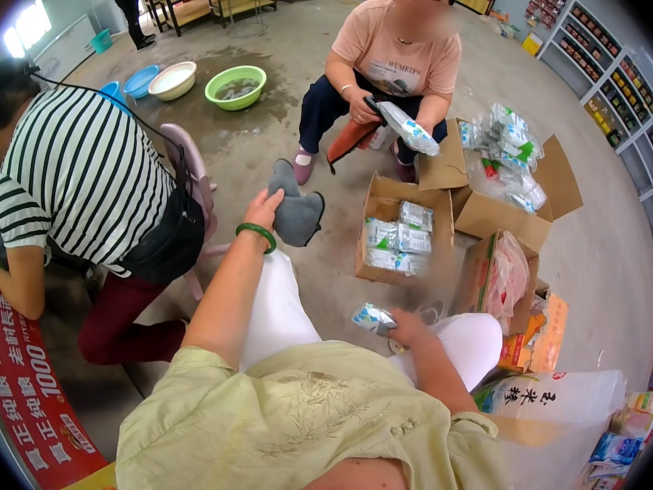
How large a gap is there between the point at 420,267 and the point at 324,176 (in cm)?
55.5

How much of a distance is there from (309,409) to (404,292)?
0.810m

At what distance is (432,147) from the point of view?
1.730ft

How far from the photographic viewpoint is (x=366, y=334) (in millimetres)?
876

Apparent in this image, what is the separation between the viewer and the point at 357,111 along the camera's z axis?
0.576m

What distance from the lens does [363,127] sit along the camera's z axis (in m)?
0.637

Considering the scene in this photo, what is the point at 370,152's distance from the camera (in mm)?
1119

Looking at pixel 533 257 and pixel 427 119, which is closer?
pixel 427 119

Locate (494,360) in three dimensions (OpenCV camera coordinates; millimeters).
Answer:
(384, 263, 433)

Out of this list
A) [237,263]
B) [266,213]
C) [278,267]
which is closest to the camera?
[237,263]

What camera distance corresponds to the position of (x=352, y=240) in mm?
996

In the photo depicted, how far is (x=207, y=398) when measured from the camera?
185 mm

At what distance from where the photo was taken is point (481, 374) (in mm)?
429

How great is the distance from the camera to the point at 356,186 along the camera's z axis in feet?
3.506

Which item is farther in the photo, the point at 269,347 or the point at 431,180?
the point at 431,180

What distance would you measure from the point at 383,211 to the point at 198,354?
3.006ft

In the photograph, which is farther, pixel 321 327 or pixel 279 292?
pixel 321 327

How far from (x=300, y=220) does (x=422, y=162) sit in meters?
0.695

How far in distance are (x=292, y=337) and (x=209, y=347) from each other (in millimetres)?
209

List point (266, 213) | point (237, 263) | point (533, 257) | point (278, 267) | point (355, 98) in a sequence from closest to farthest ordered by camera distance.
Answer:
point (237, 263)
point (266, 213)
point (278, 267)
point (355, 98)
point (533, 257)

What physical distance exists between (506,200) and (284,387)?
3.493 ft

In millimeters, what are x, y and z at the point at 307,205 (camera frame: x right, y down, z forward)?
(-38, -82, 512)

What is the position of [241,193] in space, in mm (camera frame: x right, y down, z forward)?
(-369, -225, 1032)
